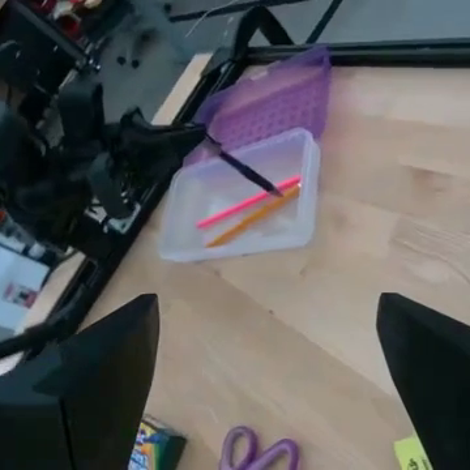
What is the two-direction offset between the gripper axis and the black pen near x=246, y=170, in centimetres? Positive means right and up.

1.1, -4.2

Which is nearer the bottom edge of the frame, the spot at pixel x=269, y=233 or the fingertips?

the fingertips

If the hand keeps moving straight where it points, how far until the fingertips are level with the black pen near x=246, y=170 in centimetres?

38.0

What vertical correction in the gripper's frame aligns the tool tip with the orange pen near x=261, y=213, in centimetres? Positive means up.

-9.0

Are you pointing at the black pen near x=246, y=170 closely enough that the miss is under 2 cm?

no

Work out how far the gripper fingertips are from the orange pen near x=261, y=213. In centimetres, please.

38.3

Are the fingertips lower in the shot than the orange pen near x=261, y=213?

yes

